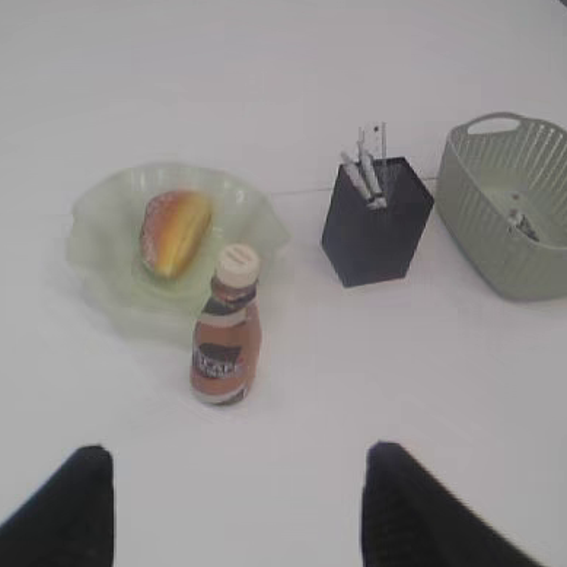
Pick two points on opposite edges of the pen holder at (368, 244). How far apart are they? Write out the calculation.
Actual span ≈ 11.2 cm
Opposite edges: (324, 231), (429, 212)
Span in the image = sqrt((429 - 324)^2 + (231 - 212)^2) = 107 px
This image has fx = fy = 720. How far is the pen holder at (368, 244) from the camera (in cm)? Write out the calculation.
Depth = focal length * actual span / span in the image = 720 * 11.2 / 107 = 75.4 cm
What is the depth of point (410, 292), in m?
0.748
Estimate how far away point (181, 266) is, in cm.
70.5
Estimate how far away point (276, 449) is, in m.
0.612
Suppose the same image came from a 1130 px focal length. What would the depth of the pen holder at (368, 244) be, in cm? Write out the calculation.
Depth = focal length * actual span / span in the image = 1130 * 11.2 / 107 = 118.3 cm
